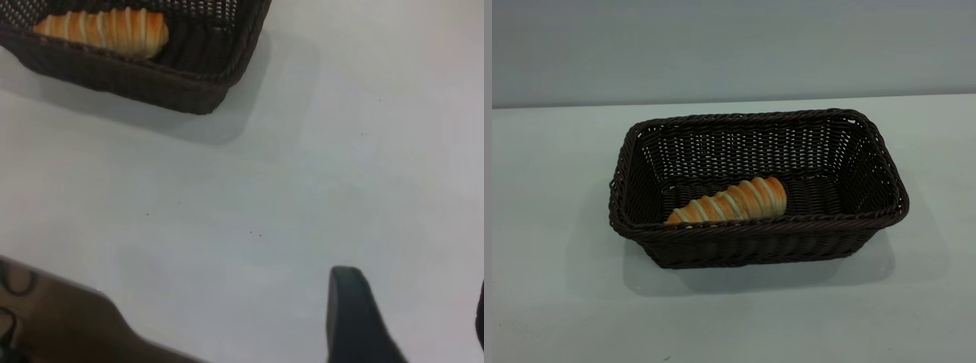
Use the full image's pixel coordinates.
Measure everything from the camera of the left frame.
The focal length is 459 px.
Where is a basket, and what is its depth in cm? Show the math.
Location: (136, 76)
Edge pixels: (17, 57), (250, 57)
Apparent span = 250 − 17 = 233 px
True span ≈ 25.1 cm
Depth = focal length × true span ÷ apparent span = 459 × 25.1 ÷ 233 = 49.4 cm
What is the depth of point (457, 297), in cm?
44.1
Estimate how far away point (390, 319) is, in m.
0.428
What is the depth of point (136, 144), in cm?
51.2
